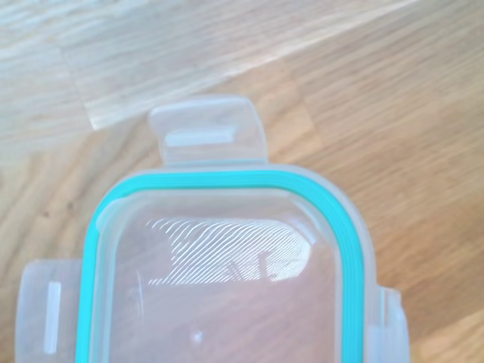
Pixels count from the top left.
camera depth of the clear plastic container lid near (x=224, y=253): 220 millimetres
